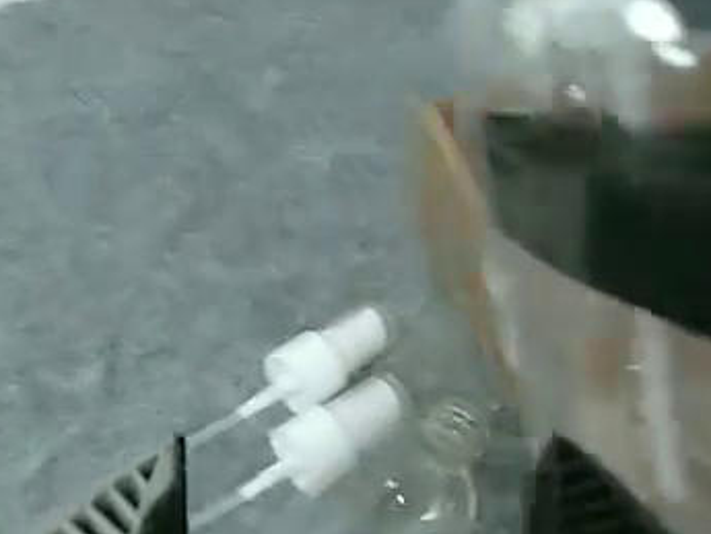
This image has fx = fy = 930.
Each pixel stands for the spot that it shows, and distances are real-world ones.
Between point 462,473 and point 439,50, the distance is 17.8 centimeters.
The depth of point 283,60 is 37.0 centimeters.
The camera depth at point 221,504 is 25.9 centimeters.
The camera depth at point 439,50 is 36.9 centimeters.
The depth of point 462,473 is 26.1 centimeters.
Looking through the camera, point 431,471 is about 26.2 centimeters away.
